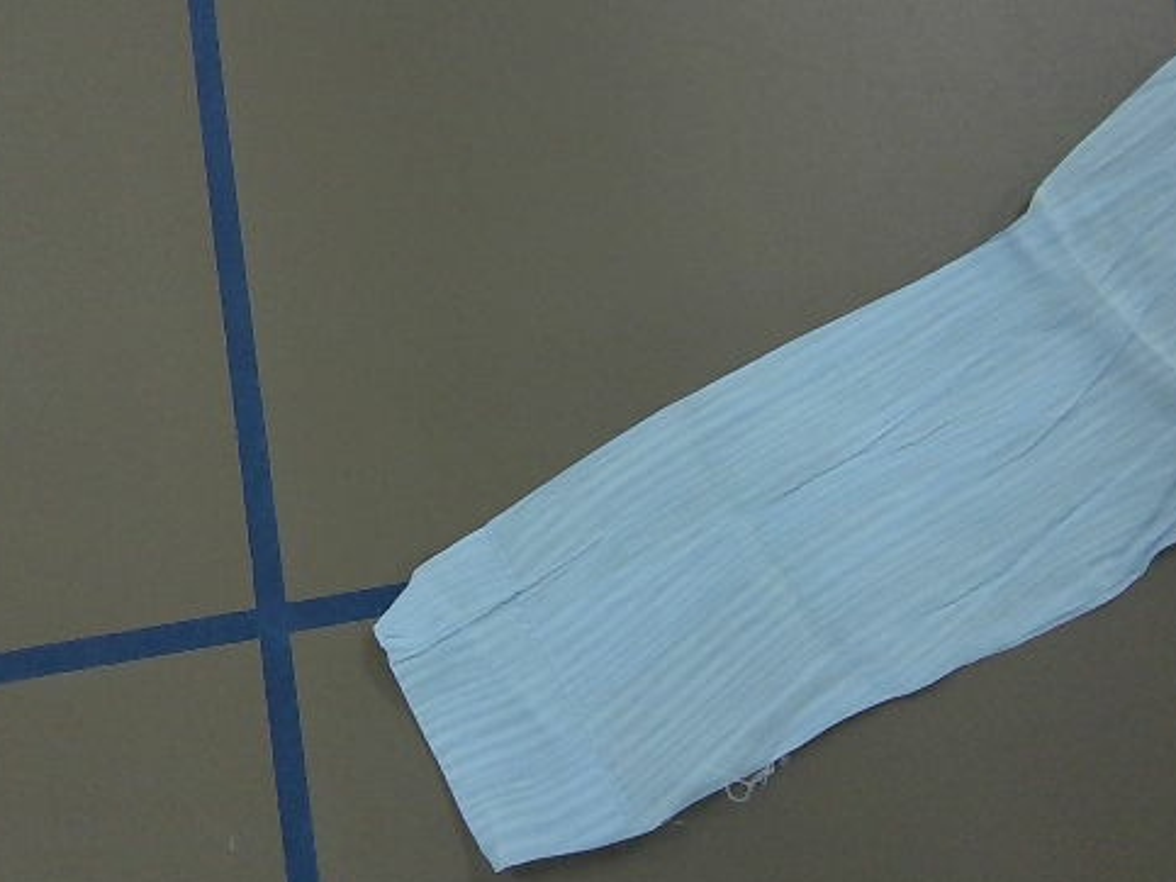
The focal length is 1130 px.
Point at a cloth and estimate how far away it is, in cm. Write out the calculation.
Location: (948, 471)
Edge pixels: (854, 315), (1070, 618)
Apparent span = sqrt((1070 - 854)**2 + (618 - 315)**2) = 372 px
Actual span ~ 13.2 cm
Distance from the camera = focal length * actual span / apparent span = 1130 * 13.2 / 372 = 40.1 cm
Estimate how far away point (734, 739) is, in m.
0.380
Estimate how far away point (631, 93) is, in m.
0.444
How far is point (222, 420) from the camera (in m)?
0.400
